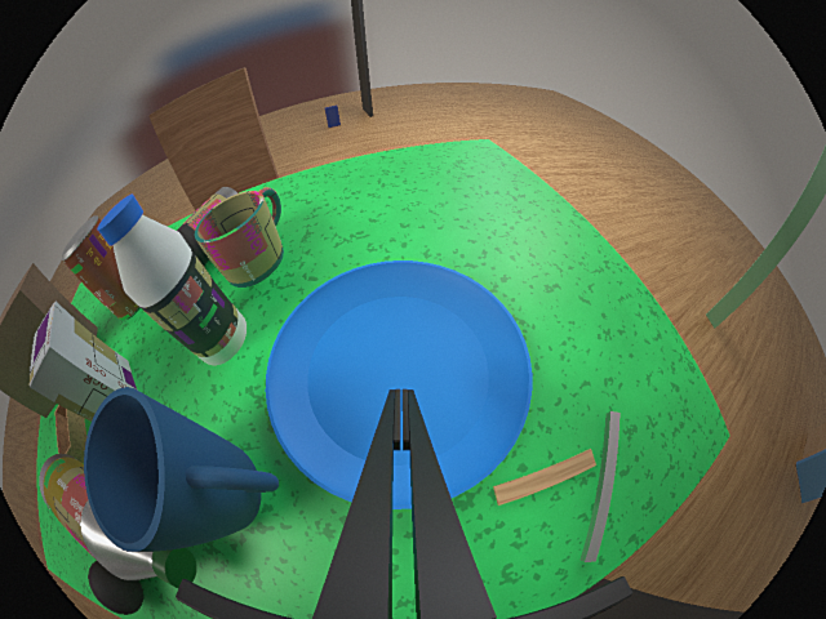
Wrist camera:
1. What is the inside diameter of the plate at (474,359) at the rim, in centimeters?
17 cm
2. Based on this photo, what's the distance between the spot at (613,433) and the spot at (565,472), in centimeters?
4 cm
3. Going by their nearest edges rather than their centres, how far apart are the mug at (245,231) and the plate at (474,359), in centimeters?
7 cm
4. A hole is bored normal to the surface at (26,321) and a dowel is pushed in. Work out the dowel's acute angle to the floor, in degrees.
0°
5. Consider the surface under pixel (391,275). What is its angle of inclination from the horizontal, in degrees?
31°
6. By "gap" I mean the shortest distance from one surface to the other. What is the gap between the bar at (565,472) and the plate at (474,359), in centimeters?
2 cm
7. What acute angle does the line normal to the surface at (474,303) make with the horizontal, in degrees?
61°
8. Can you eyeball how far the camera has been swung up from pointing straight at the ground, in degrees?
34°
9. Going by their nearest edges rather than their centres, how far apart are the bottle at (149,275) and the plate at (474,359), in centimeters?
4 cm
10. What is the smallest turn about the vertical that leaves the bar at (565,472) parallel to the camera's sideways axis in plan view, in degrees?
11°
